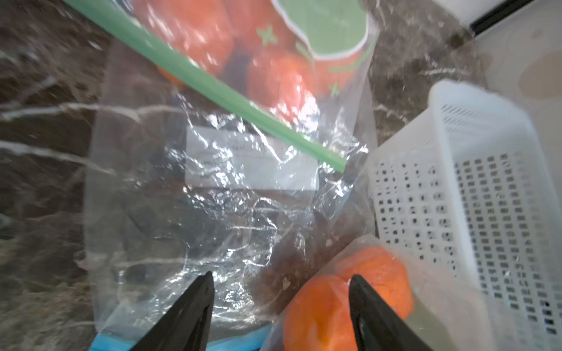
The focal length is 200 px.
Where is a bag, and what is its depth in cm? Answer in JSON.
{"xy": [205, 196], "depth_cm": 17.0}
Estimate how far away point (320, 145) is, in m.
0.159
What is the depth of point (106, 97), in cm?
15.1
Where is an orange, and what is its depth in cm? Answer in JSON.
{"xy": [190, 23], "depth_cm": 11.0}
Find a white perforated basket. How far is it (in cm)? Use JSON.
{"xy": [483, 196], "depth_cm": 29.7}
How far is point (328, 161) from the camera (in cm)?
16.4
